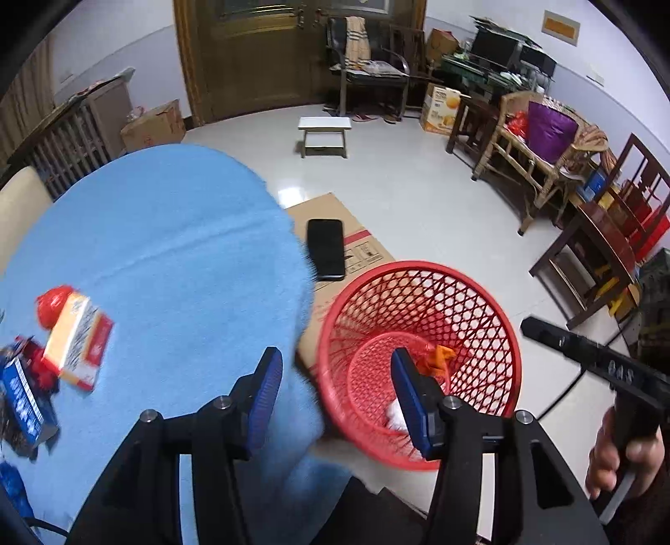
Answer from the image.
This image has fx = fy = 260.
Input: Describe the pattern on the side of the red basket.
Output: A lattice of small holes
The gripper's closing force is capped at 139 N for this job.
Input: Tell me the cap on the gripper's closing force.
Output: The closing force is capped at 139 N.
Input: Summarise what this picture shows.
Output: Black grippers reach toward a red plastic basket beside a blue cloth-covered table, in a tiled room with chairs, cardboard boxes and a desk in the background.
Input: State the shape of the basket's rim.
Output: Round
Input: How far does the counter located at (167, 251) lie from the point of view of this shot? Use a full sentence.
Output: From the lens, the counter located at (167, 251) is about 24.1 centimeters away.
